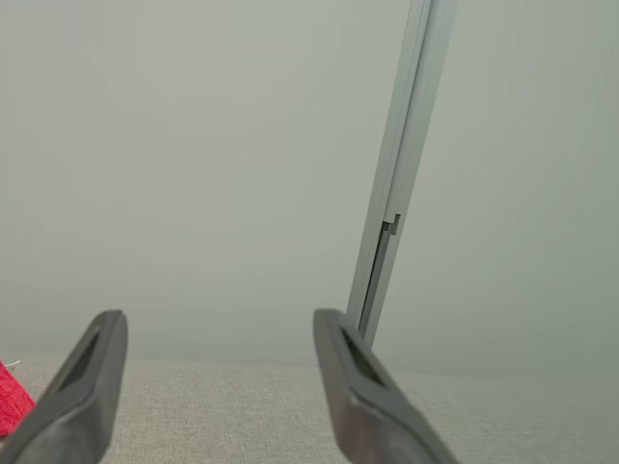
Distance from pixel (398, 164) to pixel (249, 176)? (in cm) Number only.
23.6
What's nearer the camera in this picture, pixel (495, 452) or pixel (399, 44)?
pixel (495, 452)
How far from the camera would you say pixel (217, 232) is? (in cm) Number only.
72.2
